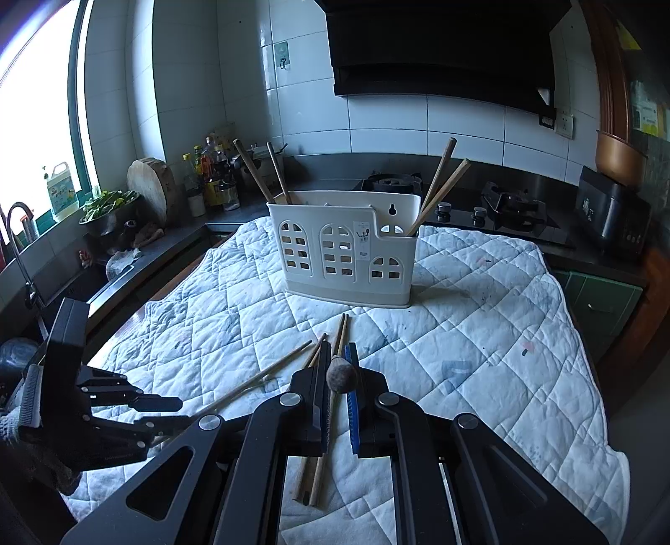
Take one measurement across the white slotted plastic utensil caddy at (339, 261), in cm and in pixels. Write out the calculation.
Actual size ≈ 15.6 cm
Edge pixels: (337, 302), (344, 191)
Apparent size = sqrt((344 - 337)^2 + (302 - 191)^2) = 111 px
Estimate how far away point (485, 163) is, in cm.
81.9
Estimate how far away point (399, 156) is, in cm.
93.7
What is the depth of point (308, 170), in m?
1.087
